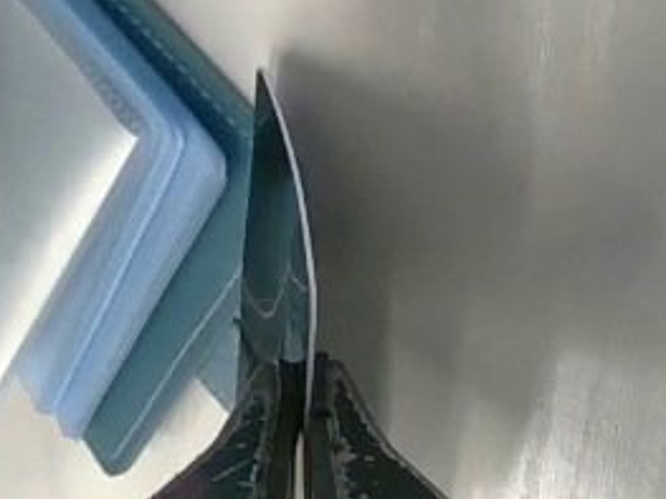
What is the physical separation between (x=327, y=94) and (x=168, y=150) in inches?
1.06

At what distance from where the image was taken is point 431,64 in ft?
0.430

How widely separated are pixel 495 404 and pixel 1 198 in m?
0.102

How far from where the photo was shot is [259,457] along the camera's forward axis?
0.103 m

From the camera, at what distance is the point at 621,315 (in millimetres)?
127

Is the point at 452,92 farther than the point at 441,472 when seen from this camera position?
No

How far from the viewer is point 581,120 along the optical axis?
0.120m

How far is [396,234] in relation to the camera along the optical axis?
148 millimetres

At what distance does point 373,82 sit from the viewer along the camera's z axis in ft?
0.456

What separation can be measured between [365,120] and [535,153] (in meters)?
0.028

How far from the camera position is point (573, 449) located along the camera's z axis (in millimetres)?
141

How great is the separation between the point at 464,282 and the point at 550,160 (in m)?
0.025

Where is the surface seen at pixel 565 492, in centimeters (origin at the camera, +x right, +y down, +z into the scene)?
(3.4, 3.6, 14.6)

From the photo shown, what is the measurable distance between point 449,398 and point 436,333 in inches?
0.45

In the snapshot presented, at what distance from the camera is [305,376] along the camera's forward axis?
0.135 m

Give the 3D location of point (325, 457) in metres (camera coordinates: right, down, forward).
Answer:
(-0.001, 0.022, 0.104)

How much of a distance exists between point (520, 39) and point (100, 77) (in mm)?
71

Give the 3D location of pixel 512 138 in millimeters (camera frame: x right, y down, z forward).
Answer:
(23, -14, 127)

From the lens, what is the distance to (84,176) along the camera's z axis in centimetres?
16.7
